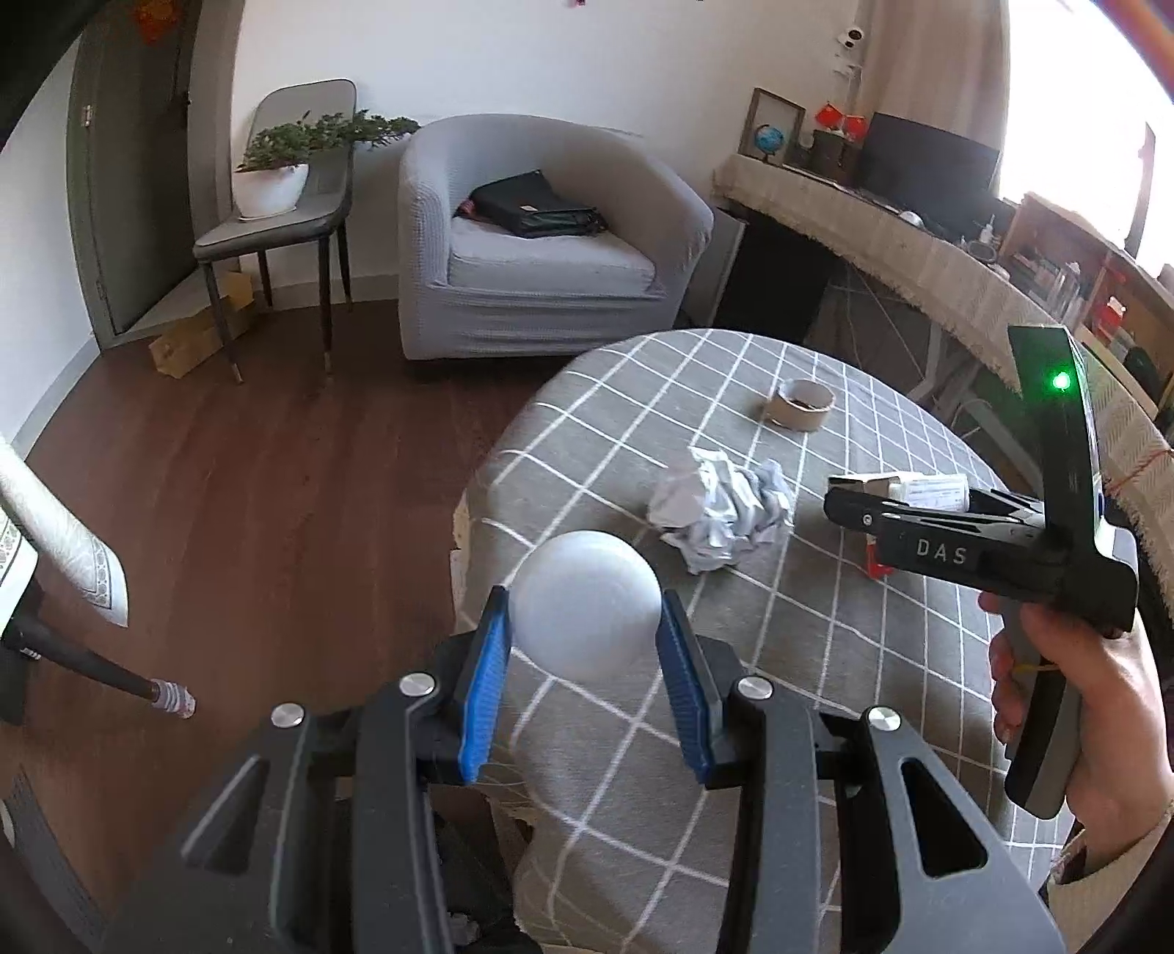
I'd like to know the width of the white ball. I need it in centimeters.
3.8 cm.
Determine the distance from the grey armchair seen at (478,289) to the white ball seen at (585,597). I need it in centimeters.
91.8 cm.
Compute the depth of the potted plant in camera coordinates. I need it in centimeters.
70.7 cm.
